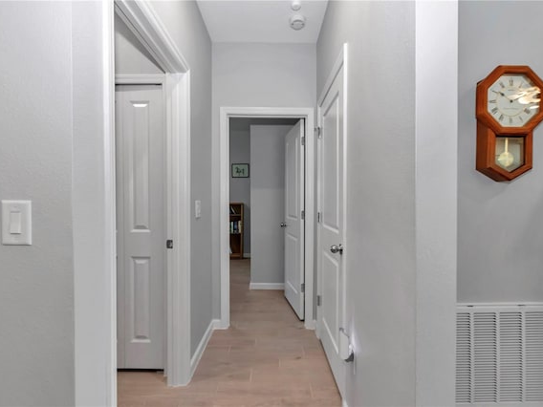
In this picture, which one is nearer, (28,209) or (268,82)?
(28,209)

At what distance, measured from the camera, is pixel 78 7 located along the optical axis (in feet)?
3.51

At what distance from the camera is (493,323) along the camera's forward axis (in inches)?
61.9

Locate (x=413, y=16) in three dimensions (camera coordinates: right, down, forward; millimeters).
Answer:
(421, -554, 1064)

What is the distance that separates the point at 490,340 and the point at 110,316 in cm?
155

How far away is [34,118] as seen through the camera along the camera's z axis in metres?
1.04

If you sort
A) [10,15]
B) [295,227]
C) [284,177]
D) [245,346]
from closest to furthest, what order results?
[10,15]
[245,346]
[295,227]
[284,177]

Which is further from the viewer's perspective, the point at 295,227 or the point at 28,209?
the point at 295,227

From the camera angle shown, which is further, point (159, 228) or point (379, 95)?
point (159, 228)

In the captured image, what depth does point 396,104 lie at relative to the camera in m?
1.23

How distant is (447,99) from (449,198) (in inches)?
11.4

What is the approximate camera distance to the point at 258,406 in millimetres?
2096

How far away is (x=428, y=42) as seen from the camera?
1048mm

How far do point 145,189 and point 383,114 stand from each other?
1.73m

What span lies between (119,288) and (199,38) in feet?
6.37

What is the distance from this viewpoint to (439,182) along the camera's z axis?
41.5 inches

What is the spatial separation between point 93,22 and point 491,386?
2.07 m

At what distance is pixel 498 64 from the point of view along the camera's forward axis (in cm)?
162

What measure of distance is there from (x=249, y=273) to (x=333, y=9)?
13.8 feet

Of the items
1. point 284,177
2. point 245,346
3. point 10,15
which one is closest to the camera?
point 10,15

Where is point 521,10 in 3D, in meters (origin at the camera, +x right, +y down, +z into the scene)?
(1.13, -0.87, 1.61)

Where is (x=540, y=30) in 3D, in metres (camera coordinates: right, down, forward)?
(1.22, -0.79, 1.62)

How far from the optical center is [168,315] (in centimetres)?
233
